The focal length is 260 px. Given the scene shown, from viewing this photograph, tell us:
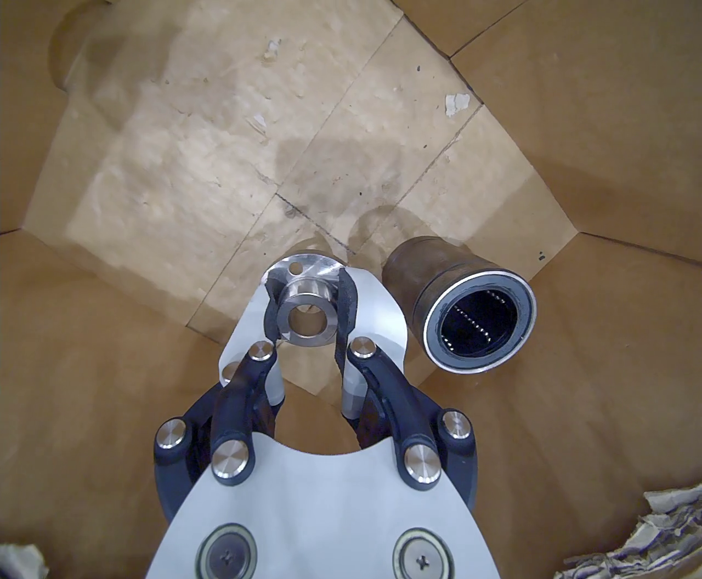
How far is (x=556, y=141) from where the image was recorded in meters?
0.132

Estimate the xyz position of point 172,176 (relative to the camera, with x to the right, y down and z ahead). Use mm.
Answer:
(-97, -63, 150)

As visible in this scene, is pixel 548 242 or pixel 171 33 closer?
pixel 171 33

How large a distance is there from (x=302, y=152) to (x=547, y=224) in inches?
7.09

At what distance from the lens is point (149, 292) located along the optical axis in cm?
16.9

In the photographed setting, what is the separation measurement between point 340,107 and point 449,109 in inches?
2.53

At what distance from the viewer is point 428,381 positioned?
8.81 inches

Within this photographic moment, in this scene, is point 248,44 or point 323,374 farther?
point 323,374

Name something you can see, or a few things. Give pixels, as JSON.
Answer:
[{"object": "metal ring", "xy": [306, 322]}, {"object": "dark tube", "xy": [465, 313]}]

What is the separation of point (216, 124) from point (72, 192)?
97mm

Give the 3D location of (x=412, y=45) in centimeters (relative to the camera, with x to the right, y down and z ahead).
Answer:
(4.0, -13.0, 13.4)

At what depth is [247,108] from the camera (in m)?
0.136

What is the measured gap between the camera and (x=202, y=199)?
0.498 feet

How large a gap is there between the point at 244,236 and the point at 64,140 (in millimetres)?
113

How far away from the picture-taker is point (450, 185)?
0.538 ft

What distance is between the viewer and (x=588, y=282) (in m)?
0.162

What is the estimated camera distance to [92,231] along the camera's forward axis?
6.18 inches
